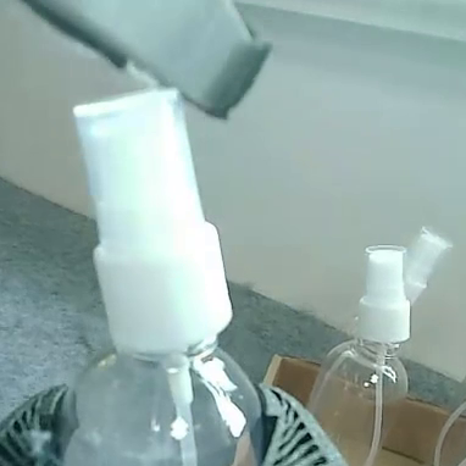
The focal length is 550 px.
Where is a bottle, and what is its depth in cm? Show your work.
Location: (359, 393)
Opposite edges: (337, 347), (406, 374)
Size in the image = √((406 - 337)² + (374 - 347)²) = 74 px
True size ≈ 3.4 cm
Depth = focal length × true size / size in the image = 550 × 3.4 / 74 = 25.3 cm
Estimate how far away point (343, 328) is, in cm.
48.9
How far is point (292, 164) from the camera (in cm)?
47.7
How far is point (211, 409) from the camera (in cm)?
10.7
